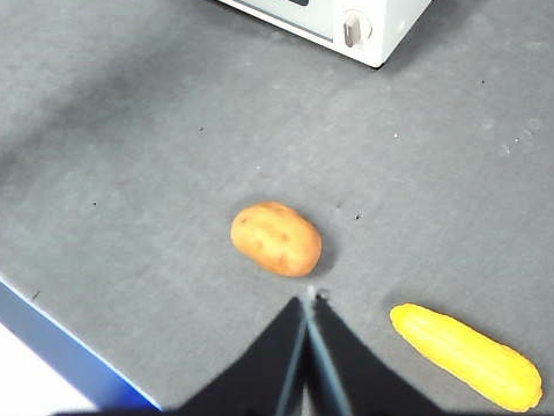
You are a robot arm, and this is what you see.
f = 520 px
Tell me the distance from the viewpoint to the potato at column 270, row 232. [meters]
around 0.479 m

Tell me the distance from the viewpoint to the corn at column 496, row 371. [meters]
around 0.423 m

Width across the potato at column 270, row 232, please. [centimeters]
around 6.0 cm

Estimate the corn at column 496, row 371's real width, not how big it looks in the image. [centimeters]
around 4.0 cm

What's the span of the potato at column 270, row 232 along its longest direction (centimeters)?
around 8.8 cm

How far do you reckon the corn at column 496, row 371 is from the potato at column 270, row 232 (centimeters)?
around 22.4 cm

